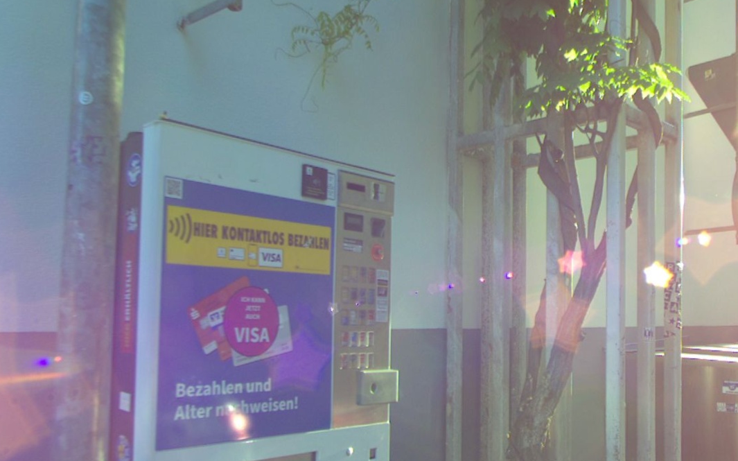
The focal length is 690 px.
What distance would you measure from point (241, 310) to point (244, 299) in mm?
32

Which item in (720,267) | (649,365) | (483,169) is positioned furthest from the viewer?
(720,267)

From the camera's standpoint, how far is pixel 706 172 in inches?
225

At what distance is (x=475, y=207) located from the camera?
358 cm

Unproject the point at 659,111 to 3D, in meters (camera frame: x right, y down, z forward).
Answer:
(1.23, -0.48, 2.94)

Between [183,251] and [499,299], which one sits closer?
[183,251]

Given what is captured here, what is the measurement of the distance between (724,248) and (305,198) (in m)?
4.94

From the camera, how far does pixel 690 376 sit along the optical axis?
405 centimetres

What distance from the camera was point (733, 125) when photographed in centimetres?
512

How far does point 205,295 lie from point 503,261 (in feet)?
5.29

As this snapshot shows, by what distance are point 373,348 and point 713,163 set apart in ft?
13.8

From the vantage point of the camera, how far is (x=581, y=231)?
2855 mm

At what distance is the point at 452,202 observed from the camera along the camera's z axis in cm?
341

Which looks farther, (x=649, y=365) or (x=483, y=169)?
(x=649, y=365)

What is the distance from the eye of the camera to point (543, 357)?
12.8 ft

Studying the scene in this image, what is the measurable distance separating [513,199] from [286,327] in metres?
1.49

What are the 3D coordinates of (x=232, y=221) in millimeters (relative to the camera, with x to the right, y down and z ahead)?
(-377, -22, 1920)

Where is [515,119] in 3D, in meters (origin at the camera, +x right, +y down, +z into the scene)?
(0.69, -0.49, 3.26)

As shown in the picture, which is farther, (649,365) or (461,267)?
(649,365)

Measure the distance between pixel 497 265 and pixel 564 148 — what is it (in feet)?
3.20

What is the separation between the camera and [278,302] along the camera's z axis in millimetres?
2103

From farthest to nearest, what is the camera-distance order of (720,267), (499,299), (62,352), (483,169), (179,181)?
(720,267)
(499,299)
(483,169)
(62,352)
(179,181)

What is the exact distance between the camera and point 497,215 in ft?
12.3
